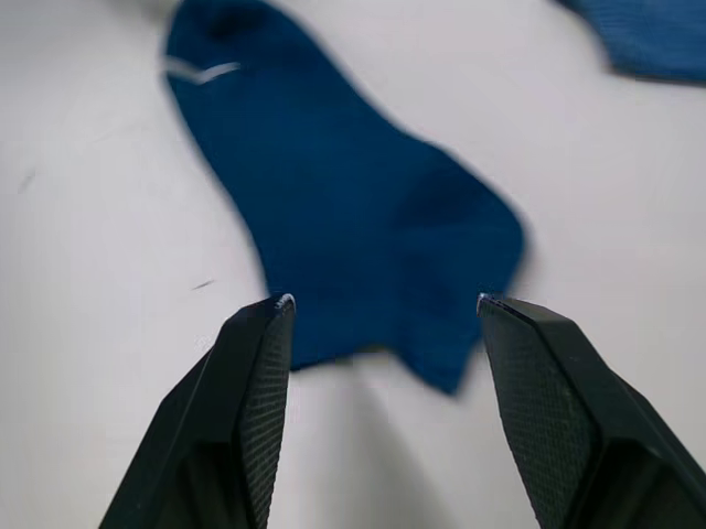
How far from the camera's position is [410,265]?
0.495ft

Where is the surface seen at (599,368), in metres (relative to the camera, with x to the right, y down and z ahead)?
(0.038, 0.016, 0.065)

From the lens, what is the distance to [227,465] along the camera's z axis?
60mm

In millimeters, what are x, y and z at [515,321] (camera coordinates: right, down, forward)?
(31, 11, 81)

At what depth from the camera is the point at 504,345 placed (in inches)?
3.51

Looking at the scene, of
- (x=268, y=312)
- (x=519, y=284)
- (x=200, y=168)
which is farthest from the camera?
(x=200, y=168)

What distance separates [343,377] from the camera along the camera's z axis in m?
0.132

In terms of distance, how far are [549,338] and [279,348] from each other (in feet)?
0.160

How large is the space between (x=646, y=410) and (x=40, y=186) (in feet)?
0.709

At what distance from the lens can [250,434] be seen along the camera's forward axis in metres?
0.064

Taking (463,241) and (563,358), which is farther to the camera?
(463,241)

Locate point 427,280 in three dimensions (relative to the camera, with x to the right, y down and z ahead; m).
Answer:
(0.025, 0.006, 0.147)

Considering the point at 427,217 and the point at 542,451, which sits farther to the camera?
the point at 427,217

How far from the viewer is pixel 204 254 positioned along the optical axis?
161 millimetres

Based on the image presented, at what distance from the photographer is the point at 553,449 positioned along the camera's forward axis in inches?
2.65

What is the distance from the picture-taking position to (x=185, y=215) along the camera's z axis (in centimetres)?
17.1

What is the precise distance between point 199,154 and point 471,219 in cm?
12.2

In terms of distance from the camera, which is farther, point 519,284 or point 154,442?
point 519,284

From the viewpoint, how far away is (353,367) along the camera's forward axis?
134 mm

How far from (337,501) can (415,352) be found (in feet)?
0.159

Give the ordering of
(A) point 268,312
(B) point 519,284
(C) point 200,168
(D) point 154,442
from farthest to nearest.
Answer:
(C) point 200,168 → (B) point 519,284 → (A) point 268,312 → (D) point 154,442

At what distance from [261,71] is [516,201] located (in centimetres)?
13.8

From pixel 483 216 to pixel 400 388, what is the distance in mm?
69
